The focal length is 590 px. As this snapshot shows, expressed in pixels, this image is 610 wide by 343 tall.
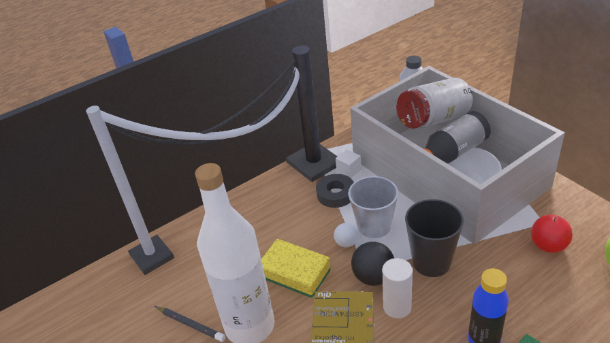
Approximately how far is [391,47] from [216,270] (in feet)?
6.849

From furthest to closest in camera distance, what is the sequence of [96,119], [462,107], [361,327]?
[462,107] > [96,119] > [361,327]

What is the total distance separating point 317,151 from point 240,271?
410mm

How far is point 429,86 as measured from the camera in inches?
40.25

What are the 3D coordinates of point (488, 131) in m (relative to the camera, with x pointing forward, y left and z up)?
(1.055, -0.325, 0.071)

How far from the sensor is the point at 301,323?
878 millimetres

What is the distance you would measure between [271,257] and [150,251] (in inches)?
8.26

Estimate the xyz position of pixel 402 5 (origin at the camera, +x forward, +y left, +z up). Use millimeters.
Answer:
(2789, -458, 777)

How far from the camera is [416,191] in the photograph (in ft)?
3.357

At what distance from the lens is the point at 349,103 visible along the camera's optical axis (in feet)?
7.754

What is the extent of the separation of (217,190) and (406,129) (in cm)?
59.7

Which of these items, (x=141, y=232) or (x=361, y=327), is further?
(x=141, y=232)

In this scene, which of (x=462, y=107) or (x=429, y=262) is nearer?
(x=429, y=262)

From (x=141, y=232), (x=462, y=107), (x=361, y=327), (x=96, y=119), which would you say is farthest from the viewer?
(x=462, y=107)

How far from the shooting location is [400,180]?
105.0 centimetres

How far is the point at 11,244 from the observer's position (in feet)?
4.260

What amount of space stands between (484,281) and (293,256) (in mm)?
312

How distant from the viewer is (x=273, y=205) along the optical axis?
1.077 meters

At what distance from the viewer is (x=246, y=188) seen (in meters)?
1.120

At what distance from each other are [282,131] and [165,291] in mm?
744

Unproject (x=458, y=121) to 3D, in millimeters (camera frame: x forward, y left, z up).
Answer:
(1048, -271, 88)

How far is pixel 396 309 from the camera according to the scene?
855mm
